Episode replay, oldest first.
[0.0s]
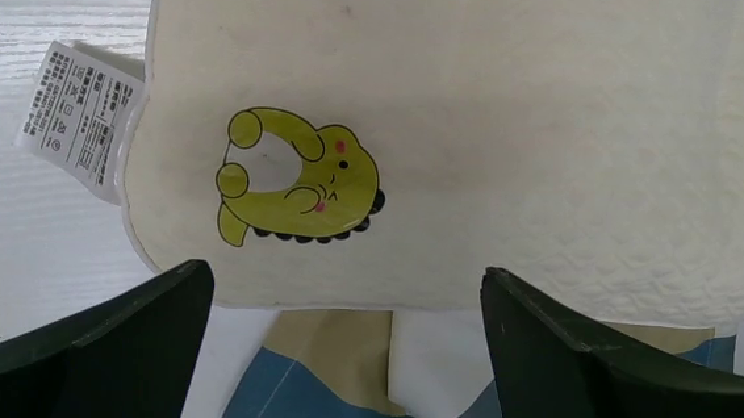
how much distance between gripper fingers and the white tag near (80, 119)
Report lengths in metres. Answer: 0.15 meters
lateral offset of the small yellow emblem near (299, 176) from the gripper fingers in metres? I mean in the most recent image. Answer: left by 0.02 meters
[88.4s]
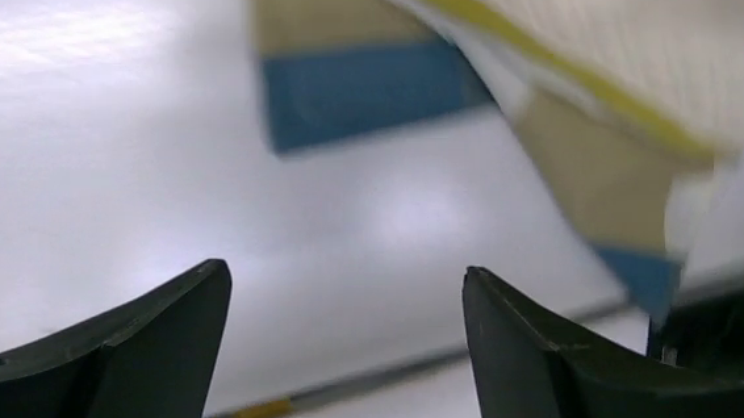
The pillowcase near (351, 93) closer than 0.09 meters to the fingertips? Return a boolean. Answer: false
